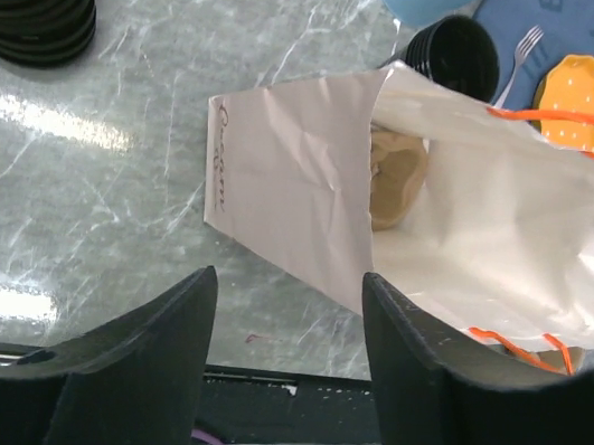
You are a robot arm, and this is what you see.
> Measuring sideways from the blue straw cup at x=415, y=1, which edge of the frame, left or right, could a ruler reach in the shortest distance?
right
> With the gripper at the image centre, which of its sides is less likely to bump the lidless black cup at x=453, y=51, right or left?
left
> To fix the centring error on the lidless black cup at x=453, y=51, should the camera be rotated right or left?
right
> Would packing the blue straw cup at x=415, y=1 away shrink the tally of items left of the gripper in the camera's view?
no
